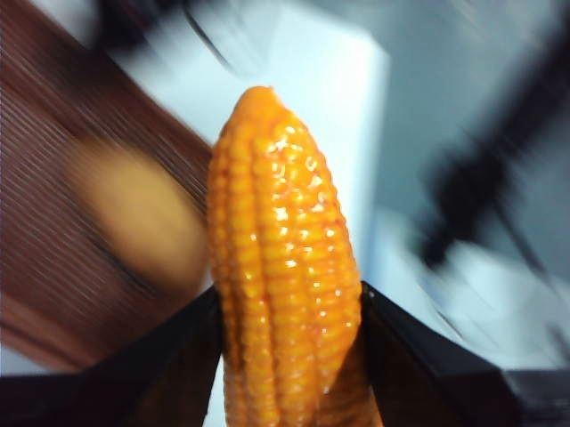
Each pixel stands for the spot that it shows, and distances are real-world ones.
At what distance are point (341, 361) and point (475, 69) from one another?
766mm

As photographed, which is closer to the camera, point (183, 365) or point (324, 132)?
point (183, 365)

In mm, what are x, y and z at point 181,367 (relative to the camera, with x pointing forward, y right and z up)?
(91, -25, -34)

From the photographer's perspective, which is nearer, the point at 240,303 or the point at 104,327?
the point at 240,303

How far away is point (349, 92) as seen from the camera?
0.588 metres

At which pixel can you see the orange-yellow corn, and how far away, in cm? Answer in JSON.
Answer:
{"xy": [280, 268], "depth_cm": 10.7}

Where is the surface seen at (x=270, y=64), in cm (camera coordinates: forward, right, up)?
(56.4, -3.0, 20.9)

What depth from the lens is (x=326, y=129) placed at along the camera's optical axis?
21.62 inches

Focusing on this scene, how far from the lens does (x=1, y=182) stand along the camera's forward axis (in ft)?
0.957

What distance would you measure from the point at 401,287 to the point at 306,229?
0.425 m

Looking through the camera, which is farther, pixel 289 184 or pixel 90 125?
pixel 90 125

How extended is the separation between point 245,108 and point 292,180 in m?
0.027

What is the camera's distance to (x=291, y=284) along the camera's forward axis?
10.7cm

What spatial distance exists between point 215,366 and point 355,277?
4.8cm

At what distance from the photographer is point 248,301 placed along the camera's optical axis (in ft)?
0.358

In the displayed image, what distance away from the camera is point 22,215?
29.1 centimetres

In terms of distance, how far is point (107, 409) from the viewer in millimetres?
62

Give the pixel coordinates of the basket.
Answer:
(62,250)

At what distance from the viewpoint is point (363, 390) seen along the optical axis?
0.366 ft
